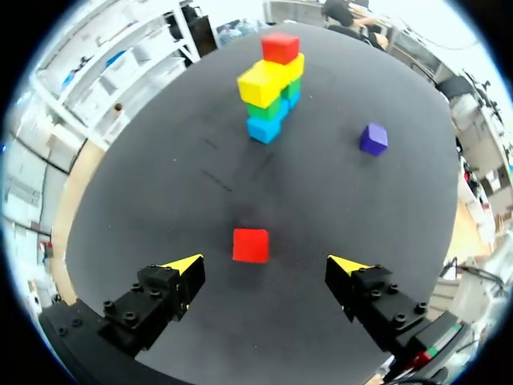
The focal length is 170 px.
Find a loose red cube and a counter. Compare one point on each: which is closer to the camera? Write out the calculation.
Loose red cube: pixel (251, 245), depth ≈ 14.8 cm
Counter: pixel (160, 208), depth ≈ 19.9 cm
Depths: 14.8 < 19.9
Closer: loose red cube
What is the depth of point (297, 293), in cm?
15.7
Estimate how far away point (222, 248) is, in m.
0.18
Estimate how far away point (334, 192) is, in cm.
18.5
